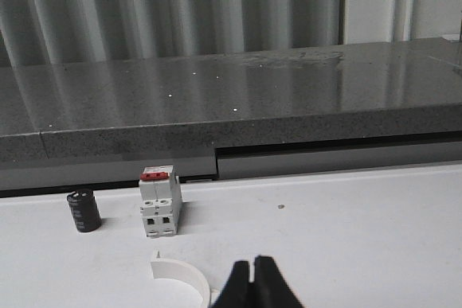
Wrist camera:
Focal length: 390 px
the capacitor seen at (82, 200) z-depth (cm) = 47.2
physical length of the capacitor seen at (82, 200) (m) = 0.053
